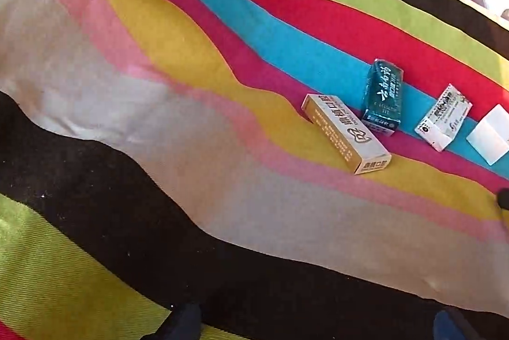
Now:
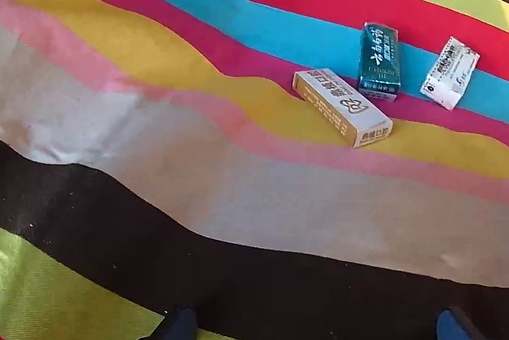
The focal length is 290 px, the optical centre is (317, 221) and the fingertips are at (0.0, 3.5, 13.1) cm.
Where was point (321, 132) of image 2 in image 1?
[327, 155]
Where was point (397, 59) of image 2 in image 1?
[400, 98]
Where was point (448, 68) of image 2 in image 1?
[444, 113]
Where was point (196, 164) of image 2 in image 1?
[213, 165]
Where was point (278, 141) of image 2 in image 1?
[287, 157]
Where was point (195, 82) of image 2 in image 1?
[215, 85]
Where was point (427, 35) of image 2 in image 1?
[428, 79]
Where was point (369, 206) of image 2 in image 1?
[367, 228]
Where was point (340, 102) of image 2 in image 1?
[347, 130]
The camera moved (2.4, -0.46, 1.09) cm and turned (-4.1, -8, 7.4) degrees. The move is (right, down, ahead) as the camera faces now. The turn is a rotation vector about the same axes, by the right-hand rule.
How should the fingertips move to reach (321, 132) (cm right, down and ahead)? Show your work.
Match in image 1: (327, 155)
Lens distortion: small
Without the rotation = (327, 155) rotated by (4.1, 8, -7.4) degrees = (358, 128)
Shift in x = 358 - 321 = 37 px
Pixels from centre = 358 - 317 = 41 px
Depth = (focal length * move right - pixels from centre * move ahead) / shift = (290 * 2.4 - 41 * 1.09) / 37 = (696 - 44.69) / 37 = 651.31 / 37 = 17.6 cm
Right of the camera = (x - centre x) * depth / focal length = (321 - 317) * 17.6 / 290 = 0.2 cm
Down from the camera = (y - centre y) * depth / focal length = (132 - 221) * 17.6 / 290 = -5.4 cm
From the fingertips = (right, down, depth) - fingertips = (0.2, -5.4, 17.6) - (0.0, 3.5, 13.1) = (0.2, -8.9, 4.5) cm
Would closing now pinch that exact spot? no
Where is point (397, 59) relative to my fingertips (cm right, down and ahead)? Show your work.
Match in image 1: (400, 98)
Lens distortion: too large to triangulate
Depth by eye: about 20.1 cm
Right of the camera: about 6.4 cm
Down from the camera: about -13.0 cm
From the fingertips = (right, down, depth) - fingertips = (6.4, -13.0, 20.1) - (0.0, 3.5, 13.1) = (6.4, -16.5, 7.0) cm
Would closing now pinch that exact spot? no
